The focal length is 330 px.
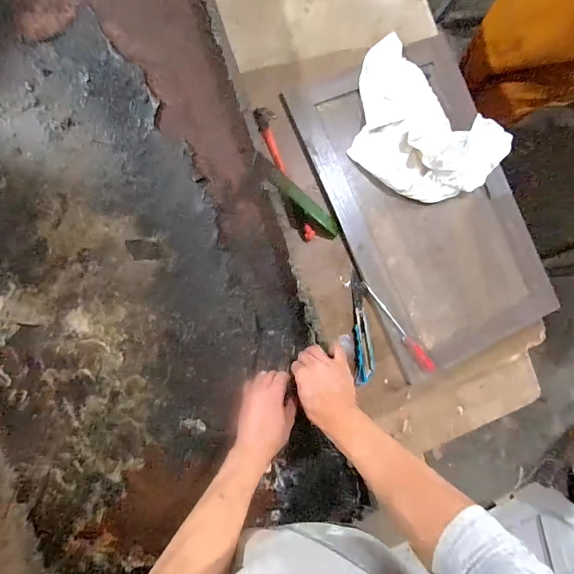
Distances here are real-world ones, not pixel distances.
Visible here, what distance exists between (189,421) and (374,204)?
0.548m

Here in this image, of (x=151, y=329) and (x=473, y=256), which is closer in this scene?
(x=151, y=329)

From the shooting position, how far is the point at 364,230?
2.214ft

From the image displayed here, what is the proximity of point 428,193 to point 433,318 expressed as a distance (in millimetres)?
258

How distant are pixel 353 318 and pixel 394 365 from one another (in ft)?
0.419

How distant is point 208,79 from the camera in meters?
0.565

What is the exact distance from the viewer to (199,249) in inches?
23.89

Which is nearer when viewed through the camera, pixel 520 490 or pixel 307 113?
pixel 307 113

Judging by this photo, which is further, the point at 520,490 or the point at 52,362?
the point at 520,490

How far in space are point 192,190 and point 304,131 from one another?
0.835 feet

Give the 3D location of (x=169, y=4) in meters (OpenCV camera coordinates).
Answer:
(-0.200, -0.482, 0.563)

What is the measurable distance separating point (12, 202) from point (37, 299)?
0.172m

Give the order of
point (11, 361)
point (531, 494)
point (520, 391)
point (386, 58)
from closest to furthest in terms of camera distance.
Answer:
point (11, 361)
point (386, 58)
point (520, 391)
point (531, 494)

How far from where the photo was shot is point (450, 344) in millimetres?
700

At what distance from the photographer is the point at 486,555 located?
0.293 metres

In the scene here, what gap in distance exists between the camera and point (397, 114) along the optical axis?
0.649 m

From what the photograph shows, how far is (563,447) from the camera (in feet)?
4.702

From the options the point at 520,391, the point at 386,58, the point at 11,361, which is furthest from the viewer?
the point at 520,391

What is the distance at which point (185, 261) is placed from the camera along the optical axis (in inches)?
23.80

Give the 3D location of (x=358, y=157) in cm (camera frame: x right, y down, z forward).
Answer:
(14.3, -26.1, 66.4)

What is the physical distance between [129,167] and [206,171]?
0.460ft

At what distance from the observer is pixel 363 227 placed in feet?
2.212

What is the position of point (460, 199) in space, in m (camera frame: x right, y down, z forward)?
(0.365, -0.184, 0.696)
